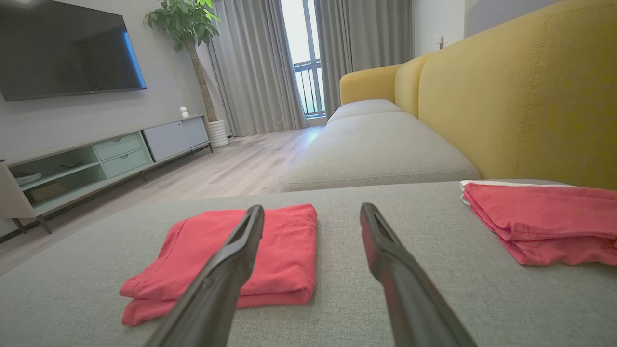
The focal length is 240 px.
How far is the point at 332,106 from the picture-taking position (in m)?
3.64

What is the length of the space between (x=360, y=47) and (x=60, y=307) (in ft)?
12.43

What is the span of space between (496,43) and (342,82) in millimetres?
2292

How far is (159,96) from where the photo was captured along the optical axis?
2754 mm

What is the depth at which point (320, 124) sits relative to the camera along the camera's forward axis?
379.1 cm

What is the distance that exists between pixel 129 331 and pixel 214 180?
1875mm

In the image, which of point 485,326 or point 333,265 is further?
point 333,265

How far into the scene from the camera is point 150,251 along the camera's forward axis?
365mm

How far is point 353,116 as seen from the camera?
4.818ft

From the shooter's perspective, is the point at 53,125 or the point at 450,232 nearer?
the point at 450,232

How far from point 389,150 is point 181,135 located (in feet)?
8.43

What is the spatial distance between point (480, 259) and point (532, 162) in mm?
417

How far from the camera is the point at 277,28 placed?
11.067 feet

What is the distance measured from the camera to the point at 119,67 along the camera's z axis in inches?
87.83

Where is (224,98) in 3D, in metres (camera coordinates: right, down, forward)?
(-1.400, -1.574, 3.935)

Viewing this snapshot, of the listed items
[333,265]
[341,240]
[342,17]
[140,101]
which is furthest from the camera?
[342,17]

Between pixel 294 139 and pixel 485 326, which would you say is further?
pixel 294 139

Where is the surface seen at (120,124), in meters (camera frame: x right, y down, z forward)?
(-1.861, -0.671, 2.295)

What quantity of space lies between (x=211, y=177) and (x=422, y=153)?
1852mm

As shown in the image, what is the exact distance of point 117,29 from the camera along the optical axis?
2219 mm

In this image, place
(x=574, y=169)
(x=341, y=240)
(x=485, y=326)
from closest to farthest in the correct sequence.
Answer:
(x=485, y=326)
(x=341, y=240)
(x=574, y=169)

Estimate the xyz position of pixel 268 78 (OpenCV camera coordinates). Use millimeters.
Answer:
(-636, -1786, 3695)

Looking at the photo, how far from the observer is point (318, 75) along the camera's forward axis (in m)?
3.65
